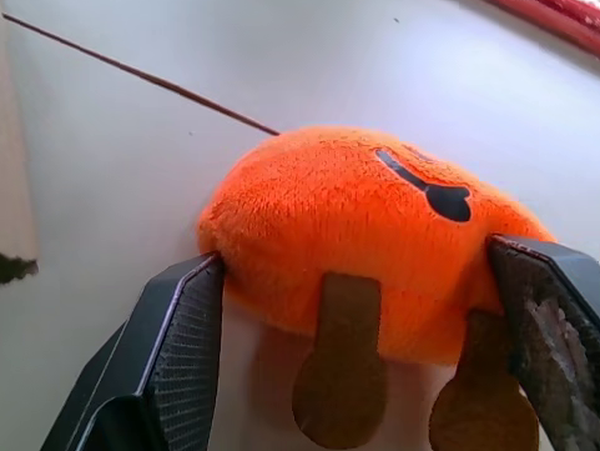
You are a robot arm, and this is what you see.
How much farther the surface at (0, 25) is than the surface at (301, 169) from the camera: 5.2cm.
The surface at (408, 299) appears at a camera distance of 9.8cm.
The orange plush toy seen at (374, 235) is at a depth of 9.6cm.
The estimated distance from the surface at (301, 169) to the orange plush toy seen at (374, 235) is 2.1cm.
